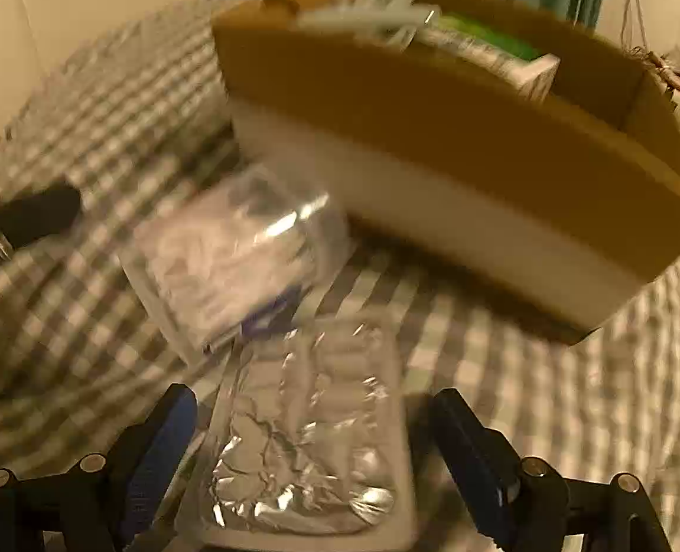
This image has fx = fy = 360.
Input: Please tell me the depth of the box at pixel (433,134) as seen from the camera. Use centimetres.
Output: 11.7 cm
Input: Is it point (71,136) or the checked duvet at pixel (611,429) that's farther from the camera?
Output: Point (71,136)
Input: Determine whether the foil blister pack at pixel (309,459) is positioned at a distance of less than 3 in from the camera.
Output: No
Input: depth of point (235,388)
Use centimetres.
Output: 12.8 cm
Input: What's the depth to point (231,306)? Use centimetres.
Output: 14.1 cm
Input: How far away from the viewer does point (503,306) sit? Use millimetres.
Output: 162 mm
